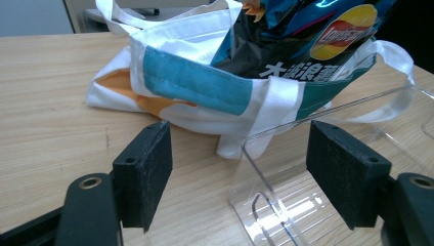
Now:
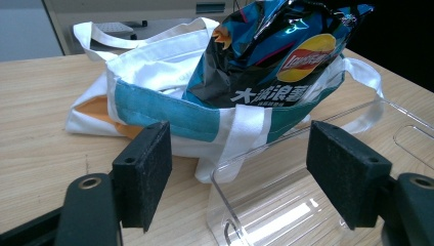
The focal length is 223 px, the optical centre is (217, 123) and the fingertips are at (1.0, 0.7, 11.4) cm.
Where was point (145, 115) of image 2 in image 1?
[174, 83]
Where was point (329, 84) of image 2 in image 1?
[359, 66]
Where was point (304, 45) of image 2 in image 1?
[344, 16]
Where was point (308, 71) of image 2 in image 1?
[341, 49]
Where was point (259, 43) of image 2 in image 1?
[299, 11]
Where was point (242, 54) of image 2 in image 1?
[277, 24]
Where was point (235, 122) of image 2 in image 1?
[269, 92]
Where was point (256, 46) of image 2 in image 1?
[295, 14]
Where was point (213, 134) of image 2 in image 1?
[243, 107]
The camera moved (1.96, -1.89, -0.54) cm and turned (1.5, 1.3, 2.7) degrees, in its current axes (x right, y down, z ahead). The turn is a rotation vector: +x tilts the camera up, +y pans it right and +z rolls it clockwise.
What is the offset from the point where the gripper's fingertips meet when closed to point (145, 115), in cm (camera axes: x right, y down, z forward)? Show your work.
In image 1: (174, 83)
Lens distortion: small
With the camera's turn undone = (174, 83) rotated by (-1.5, -1.3, -2.7) degrees = (167, 91)
Shift in y = 91 − 115 = -24 px
Pixels from centre = 91 − 123 = -32 px
Depth = (focal length × move down − pixels from centre × move ahead) / shift = (223 × (-1.89) − (-32) × (-0.54)) / (-24) = (-421.47 − 17.28) / (-24) = -438.75 / (-24) = 18.3 cm
Right of the camera = (x − centre x) × depth / focal length = (145 − 217) × 18.3 / 223 = -5.9 cm
Down from the camera = (y − centre y) × depth / focal length = (115 − 123) × 18.3 / 223 = -0.7 cm
From the fingertips = (right, down, depth) − fingertips = (-5.9, -0.7, 18.3) − (1.0, 0.7, 11.4) = (-6.9, -1.4, 6.9) cm
Would closing now pinch that exact spot? no
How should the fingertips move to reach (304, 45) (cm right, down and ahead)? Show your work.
In image 1: (344, 16)
Lens distortion: small
With the camera's turn undone = (344, 16) rotated by (-1.5, -1.3, -2.7) degrees = (331, 19)
Shift in x = 331 − 304 = 27 px
Pixels from centre = 331 − 217 = 114 px
Depth = (focal length × move right − pixels from centre × move ahead) / shift = (223 × 1.96 − 114 × (-0.54)) / 27 = (437.08 − (-61.56)) / 27 = 498.64 / 27 = 18.5 cm
Right of the camera = (x − centre x) × depth / focal length = (304 − 217) × 18.5 / 223 = 7.2 cm
Down from the camera = (y − centre y) × depth / focal length = (45 − 123) × 18.5 / 223 = -6.5 cm
From the fingertips = (right, down, depth) − fingertips = (7.2, -6.5, 18.5) − (1.0, 0.7, 11.4) = (6.2, -7.2, 7.1) cm
Would closing now pinch that exact spot? no
